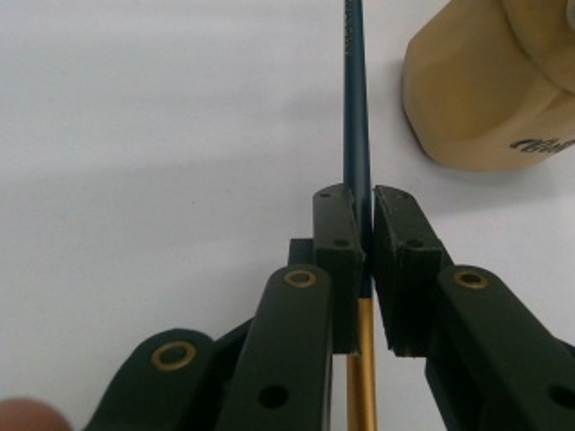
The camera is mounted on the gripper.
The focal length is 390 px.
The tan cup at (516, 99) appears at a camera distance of 11.8 cm.
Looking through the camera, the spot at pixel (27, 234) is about 12.6 cm away.
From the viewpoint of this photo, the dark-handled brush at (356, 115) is 11.8 cm away.
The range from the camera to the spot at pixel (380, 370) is 13.5 cm.
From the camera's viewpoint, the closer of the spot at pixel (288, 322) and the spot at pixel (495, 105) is the spot at pixel (288, 322).
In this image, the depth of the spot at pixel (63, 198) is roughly 13.1 cm.
